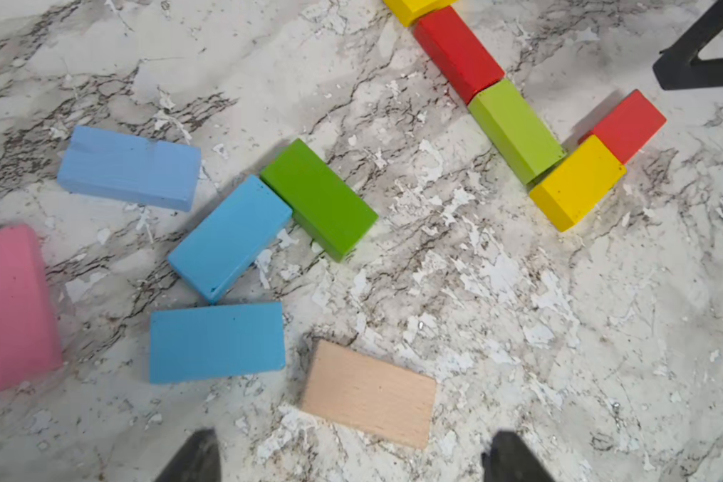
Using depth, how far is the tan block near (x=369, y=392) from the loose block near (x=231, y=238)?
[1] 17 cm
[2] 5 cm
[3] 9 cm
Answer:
3
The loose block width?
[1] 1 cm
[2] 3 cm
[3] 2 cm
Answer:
2
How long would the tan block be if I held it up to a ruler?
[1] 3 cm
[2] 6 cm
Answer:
2
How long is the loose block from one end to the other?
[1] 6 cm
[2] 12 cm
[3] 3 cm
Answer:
1
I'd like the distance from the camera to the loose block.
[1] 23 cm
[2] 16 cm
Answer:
1
